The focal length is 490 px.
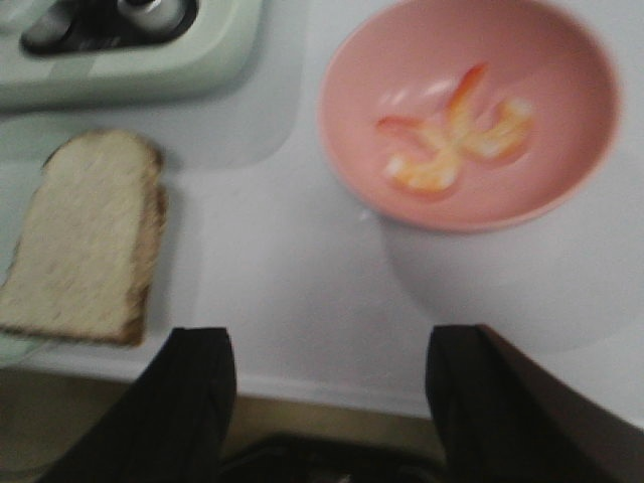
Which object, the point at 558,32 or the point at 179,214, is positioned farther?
the point at 179,214

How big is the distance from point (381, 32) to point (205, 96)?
0.479 feet

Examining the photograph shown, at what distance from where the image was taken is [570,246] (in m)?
0.253

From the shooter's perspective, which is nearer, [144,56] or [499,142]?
[499,142]

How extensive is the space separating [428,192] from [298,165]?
0.299ft

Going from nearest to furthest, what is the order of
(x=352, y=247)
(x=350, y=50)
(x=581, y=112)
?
1. (x=581, y=112)
2. (x=350, y=50)
3. (x=352, y=247)

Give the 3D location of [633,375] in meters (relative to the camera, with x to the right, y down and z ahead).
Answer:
(0.143, 0.066, 0.227)

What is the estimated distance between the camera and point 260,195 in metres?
0.317

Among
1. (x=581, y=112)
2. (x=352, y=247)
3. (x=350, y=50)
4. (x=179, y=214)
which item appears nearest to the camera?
(x=581, y=112)

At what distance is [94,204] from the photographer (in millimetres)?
309

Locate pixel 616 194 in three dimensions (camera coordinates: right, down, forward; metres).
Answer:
(0.152, -0.018, 0.255)

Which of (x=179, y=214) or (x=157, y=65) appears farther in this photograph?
(x=179, y=214)

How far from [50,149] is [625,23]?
1.284ft

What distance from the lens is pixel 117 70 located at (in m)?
0.303

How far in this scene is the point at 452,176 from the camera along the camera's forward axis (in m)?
0.266

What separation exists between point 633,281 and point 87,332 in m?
0.281

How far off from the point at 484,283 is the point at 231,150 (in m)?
0.182

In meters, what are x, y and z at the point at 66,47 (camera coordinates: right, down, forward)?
(-0.161, -0.116, 0.319)

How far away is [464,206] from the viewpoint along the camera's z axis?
0.262 m

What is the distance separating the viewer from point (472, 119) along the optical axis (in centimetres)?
27.8

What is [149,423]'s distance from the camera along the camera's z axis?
0.091 metres

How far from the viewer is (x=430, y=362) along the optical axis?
4.52 inches

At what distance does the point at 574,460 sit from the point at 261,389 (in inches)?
8.92
